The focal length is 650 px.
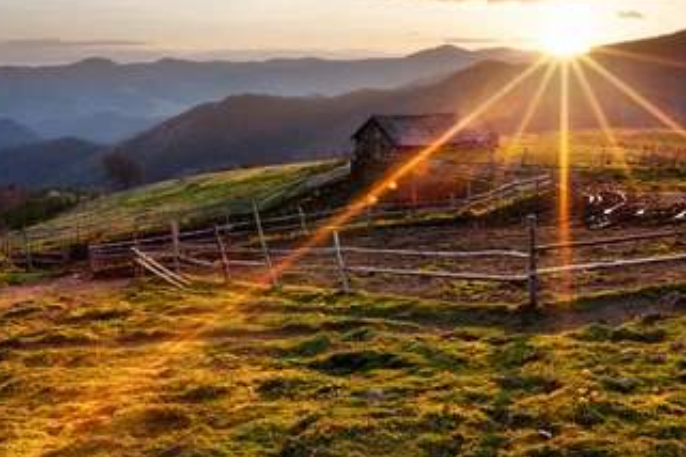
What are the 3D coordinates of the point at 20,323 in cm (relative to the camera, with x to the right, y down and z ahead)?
(-992, 293, 1944)

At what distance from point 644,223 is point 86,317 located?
73.1 ft

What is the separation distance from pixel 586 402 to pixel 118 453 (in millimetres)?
7140

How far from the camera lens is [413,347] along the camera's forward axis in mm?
13384

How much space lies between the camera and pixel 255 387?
12151 mm

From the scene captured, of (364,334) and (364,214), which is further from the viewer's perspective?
(364,214)

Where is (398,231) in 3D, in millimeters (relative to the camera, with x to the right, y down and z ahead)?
(2639, 195, 31848)

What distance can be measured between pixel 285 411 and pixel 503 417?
3.50 m

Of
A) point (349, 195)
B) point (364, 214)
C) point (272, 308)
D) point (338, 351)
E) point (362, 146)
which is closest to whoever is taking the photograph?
point (338, 351)

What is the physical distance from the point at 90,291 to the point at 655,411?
2074cm

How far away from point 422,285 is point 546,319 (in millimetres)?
5276

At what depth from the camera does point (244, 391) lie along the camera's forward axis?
39.0ft

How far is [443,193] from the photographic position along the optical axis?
43025 mm

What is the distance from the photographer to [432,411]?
10.2 m

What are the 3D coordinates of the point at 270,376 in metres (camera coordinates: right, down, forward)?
(-1.43, 2.90, 12.54)

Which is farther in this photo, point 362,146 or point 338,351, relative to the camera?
point 362,146

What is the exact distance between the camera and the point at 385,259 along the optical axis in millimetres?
25540

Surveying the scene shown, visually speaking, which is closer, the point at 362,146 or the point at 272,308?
the point at 272,308

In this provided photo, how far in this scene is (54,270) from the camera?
32.3 metres

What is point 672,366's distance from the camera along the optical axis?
36.8 ft

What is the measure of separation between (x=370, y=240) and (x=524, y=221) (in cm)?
761

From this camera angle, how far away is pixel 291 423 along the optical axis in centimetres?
1019

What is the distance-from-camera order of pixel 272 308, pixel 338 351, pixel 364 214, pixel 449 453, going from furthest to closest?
1. pixel 364 214
2. pixel 272 308
3. pixel 338 351
4. pixel 449 453
